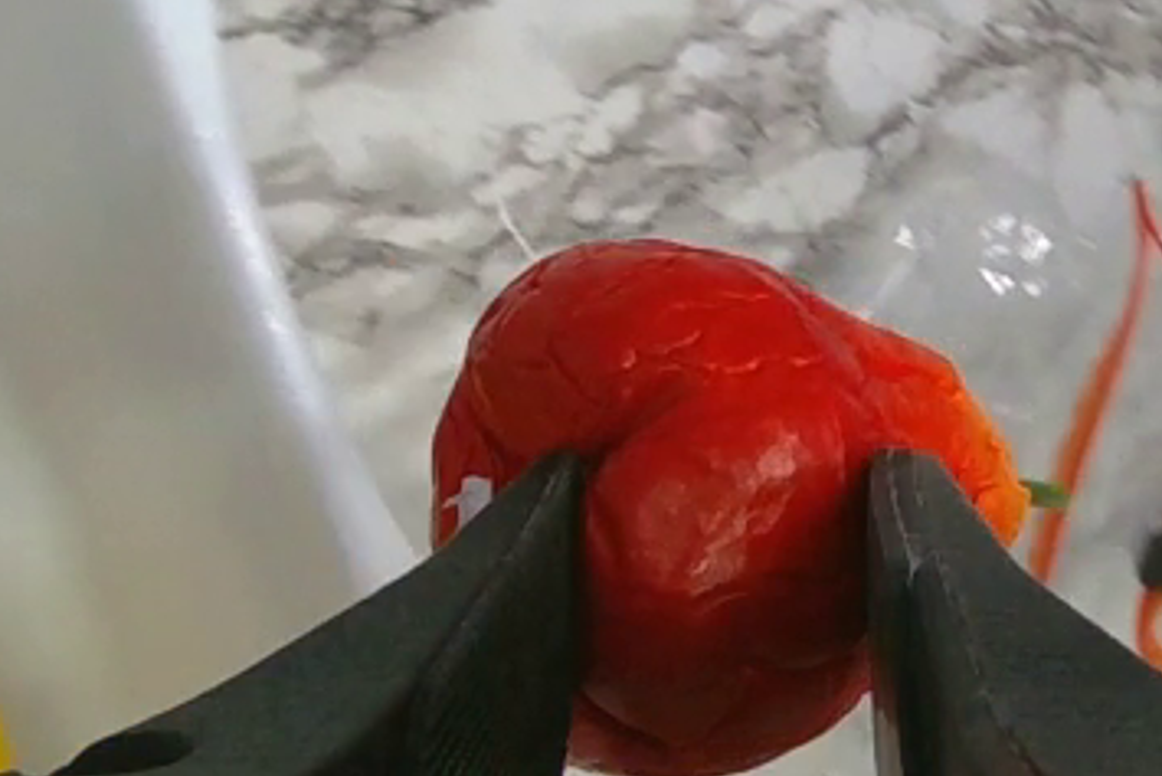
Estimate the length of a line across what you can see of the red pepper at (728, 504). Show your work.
Real span ≈ 5.6 cm
Edges: (572, 249), (852, 707)
Apparent span = √((852 - 572)² + (707 - 249)²) = 537 px
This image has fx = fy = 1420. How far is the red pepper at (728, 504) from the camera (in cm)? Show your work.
Distance = focal length × real span / apparent span = 1420 × 5.6 / 537 = 14.8 cm
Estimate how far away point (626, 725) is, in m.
0.14
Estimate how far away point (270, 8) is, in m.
0.40
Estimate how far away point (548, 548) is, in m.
0.12
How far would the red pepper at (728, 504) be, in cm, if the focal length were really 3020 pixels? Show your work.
Distance = focal length × real span / apparent span = 3020 × 5.6 / 537 = 31.5 cm
